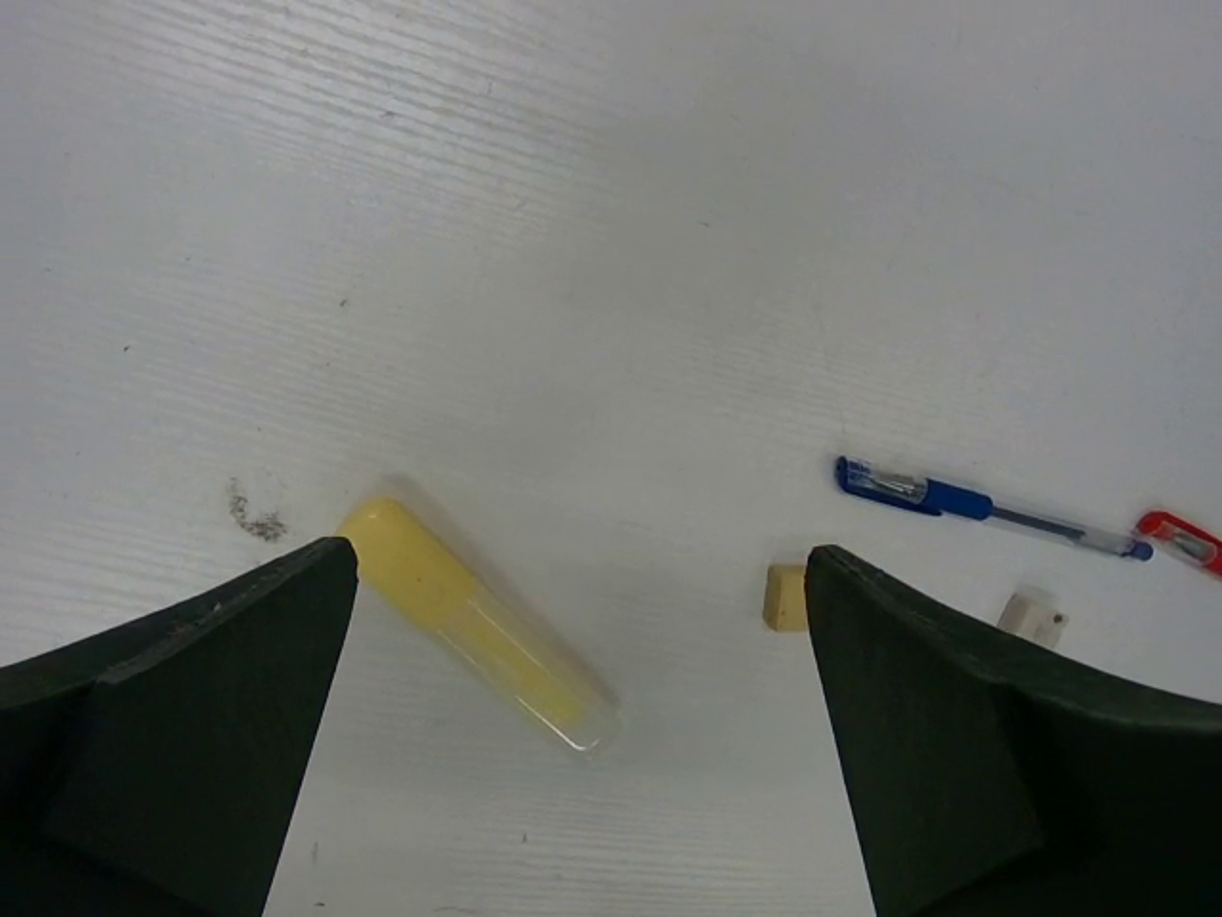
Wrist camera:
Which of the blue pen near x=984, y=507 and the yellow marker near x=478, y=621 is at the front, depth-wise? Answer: The yellow marker
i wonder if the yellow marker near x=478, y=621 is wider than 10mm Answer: Yes
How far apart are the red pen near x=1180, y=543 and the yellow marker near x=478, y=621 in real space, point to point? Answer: Approx. 285mm
